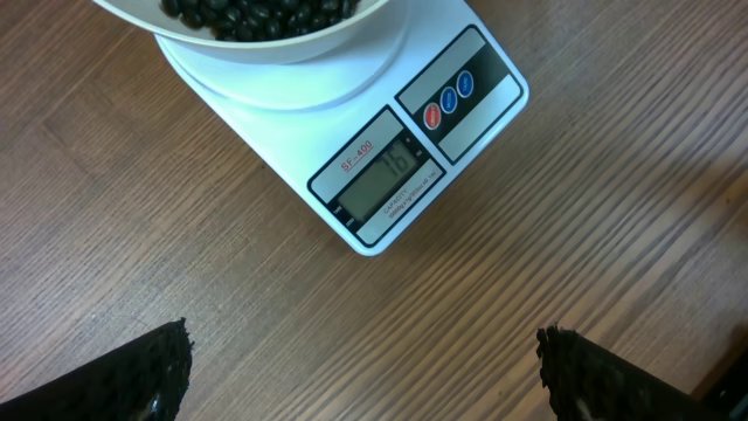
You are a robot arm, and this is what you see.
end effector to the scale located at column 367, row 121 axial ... 15.0 cm
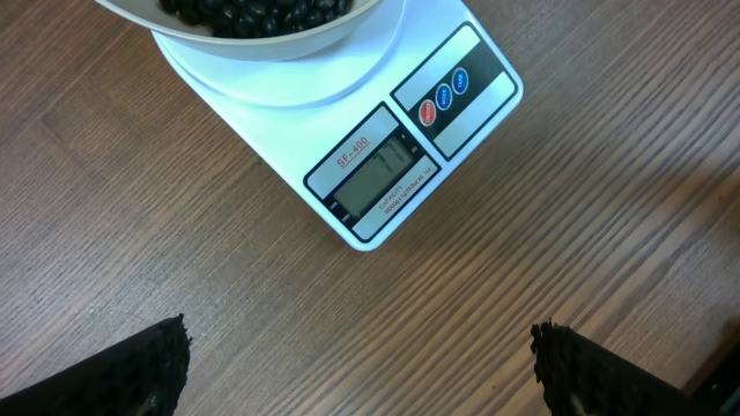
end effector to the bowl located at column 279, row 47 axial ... 8.1 cm
